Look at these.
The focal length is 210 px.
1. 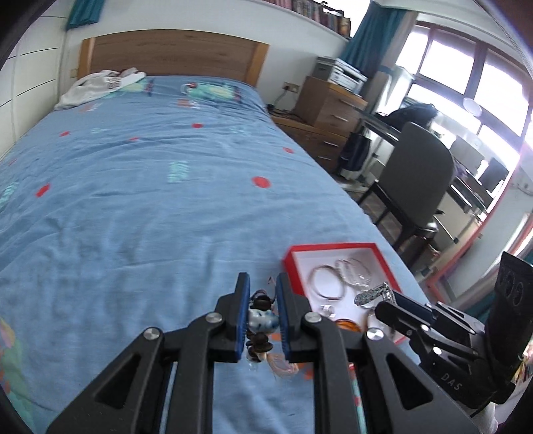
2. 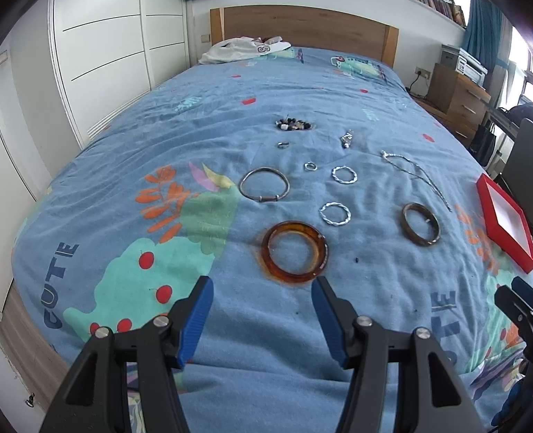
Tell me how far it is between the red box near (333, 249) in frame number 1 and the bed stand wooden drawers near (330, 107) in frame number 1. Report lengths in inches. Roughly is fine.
61
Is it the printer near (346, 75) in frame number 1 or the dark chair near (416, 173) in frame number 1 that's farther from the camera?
printer
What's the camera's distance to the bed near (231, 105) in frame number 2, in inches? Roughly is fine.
19
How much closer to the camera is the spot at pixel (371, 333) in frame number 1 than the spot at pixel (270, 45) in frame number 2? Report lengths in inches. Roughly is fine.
40
